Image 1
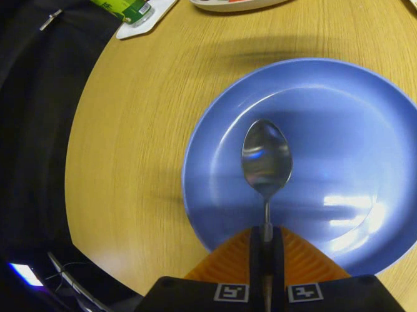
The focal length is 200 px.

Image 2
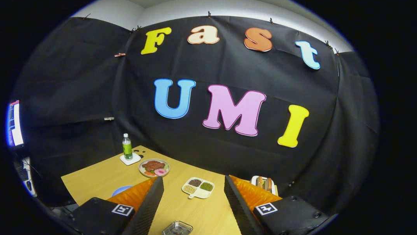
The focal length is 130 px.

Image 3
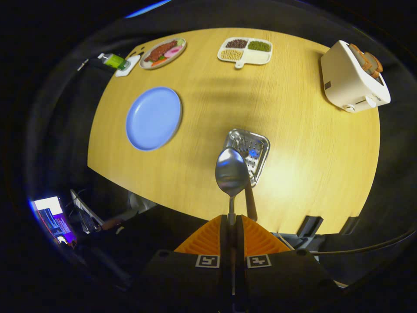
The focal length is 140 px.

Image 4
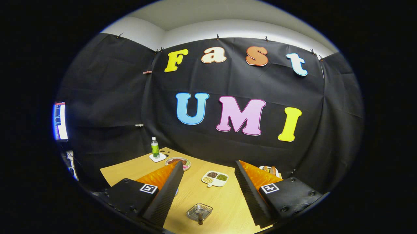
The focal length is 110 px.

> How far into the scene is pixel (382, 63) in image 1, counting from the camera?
4.9 inches
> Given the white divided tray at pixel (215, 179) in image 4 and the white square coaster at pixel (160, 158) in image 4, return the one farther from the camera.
the white square coaster
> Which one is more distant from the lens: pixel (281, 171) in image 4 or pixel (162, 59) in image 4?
pixel (162, 59) in image 4
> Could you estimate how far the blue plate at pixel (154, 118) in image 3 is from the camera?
15.3 inches
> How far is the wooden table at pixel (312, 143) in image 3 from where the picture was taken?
10.6 inches
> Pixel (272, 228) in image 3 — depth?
11.6 inches
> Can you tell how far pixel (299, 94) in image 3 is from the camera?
10.8 inches
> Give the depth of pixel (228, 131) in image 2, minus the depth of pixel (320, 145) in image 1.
25.0 inches
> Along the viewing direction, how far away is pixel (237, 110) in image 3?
12.7 inches
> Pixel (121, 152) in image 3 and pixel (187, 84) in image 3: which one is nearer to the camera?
pixel (187, 84) in image 3
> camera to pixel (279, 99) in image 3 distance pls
11.5 inches
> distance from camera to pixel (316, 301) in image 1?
1.8 inches
